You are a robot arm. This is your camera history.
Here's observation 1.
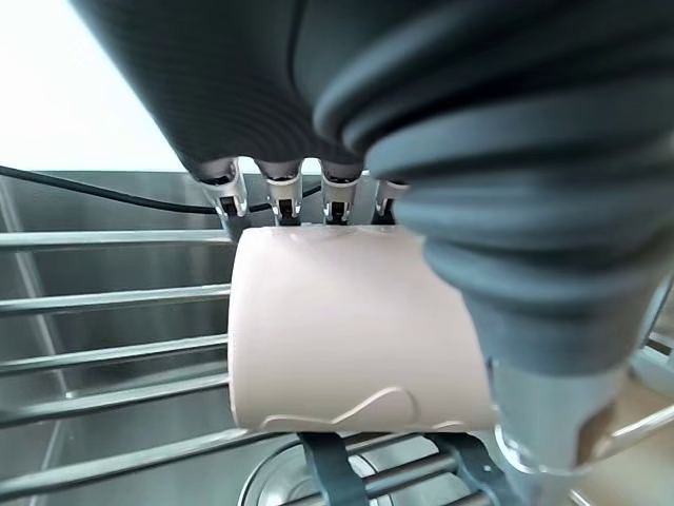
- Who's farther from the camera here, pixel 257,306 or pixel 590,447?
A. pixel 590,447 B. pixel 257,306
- B
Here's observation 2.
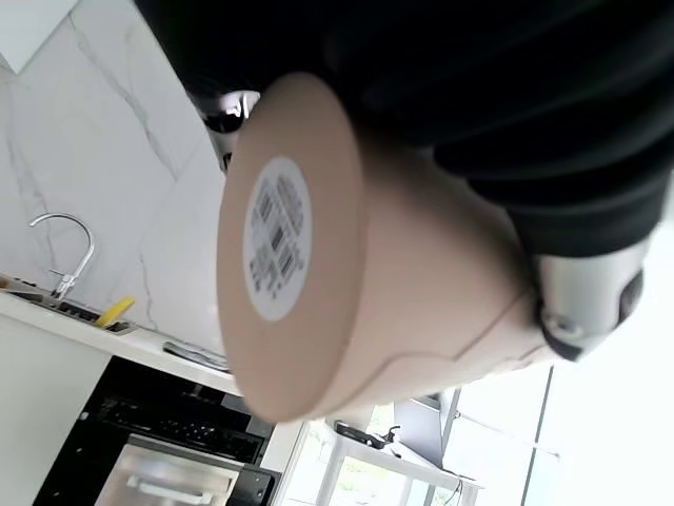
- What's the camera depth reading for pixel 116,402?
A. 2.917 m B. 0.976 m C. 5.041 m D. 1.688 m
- B
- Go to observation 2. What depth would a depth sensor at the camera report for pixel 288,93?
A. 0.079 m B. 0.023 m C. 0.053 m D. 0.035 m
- A
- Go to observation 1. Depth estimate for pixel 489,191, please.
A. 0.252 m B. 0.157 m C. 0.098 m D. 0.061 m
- D
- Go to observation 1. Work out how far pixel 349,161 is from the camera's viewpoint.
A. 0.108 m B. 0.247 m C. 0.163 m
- A
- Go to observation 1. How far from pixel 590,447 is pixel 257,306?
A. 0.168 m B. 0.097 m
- B
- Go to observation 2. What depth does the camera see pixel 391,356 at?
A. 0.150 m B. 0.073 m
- B
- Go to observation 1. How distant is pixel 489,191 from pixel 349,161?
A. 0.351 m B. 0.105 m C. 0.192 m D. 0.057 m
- D
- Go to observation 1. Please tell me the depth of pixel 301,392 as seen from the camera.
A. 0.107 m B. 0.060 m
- A
